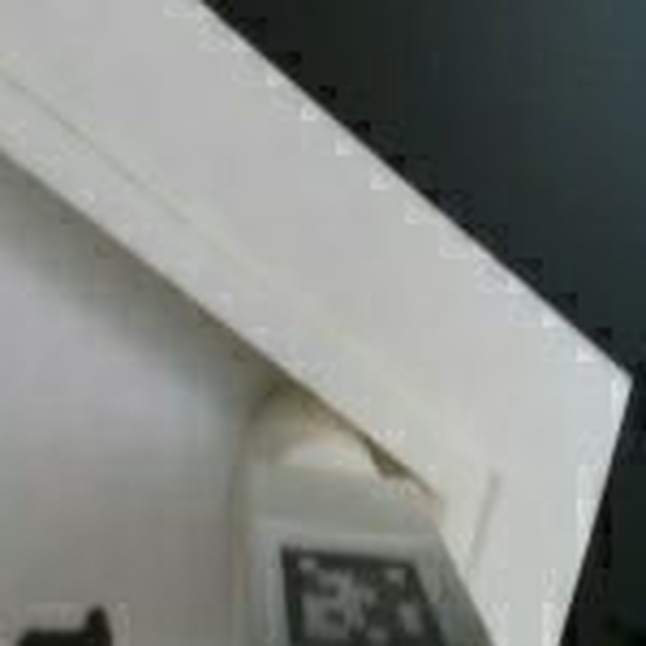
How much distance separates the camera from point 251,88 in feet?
0.380

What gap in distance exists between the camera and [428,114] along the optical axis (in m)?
0.151

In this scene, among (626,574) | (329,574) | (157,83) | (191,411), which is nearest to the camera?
(329,574)

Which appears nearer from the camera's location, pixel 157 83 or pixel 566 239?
pixel 157 83

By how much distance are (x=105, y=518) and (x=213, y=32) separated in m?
0.068

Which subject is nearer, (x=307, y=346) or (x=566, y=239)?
(x=307, y=346)

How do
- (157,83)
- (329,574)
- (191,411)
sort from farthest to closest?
(191,411) → (157,83) → (329,574)

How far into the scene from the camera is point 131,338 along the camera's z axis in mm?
144

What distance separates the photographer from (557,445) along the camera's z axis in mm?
132

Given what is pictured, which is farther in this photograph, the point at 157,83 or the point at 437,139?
the point at 437,139

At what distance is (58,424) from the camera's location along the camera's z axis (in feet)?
0.471

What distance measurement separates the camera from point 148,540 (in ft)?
0.490

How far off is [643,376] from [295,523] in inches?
4.10

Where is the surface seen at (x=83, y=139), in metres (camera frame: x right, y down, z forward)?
(-0.040, -0.017, 0.113)

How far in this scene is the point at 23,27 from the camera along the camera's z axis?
0.361 ft

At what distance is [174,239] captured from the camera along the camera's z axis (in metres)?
0.117

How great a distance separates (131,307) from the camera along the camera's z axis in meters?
0.143

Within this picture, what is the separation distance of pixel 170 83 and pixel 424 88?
0.199 feet

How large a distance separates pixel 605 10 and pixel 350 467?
0.275ft

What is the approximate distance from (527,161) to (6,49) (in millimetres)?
108

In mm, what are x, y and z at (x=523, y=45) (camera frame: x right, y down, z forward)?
(45, -35, 153)

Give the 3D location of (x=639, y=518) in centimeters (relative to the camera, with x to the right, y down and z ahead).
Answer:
(7.8, 2.7, 17.0)
